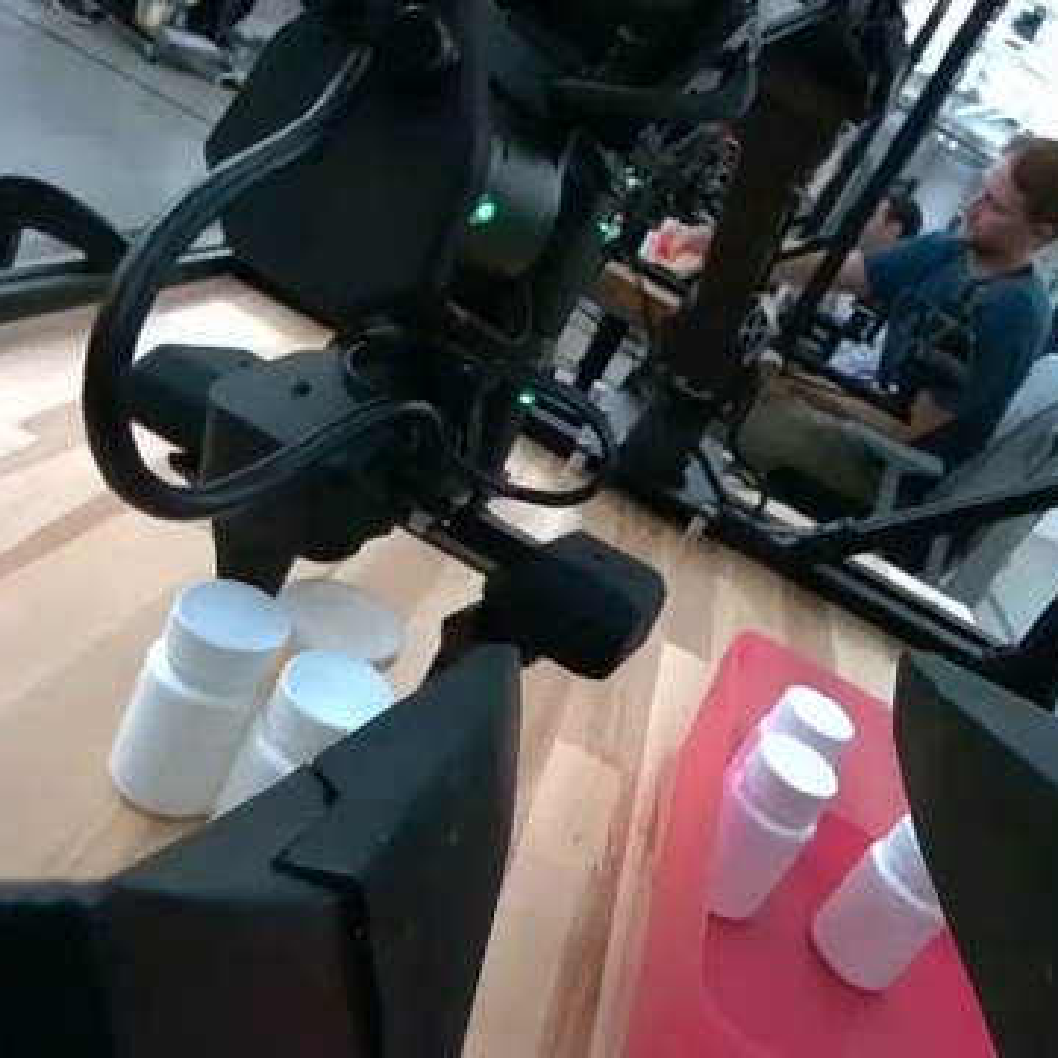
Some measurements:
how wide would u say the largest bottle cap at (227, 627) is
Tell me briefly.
Approximately 3.3 centimetres.

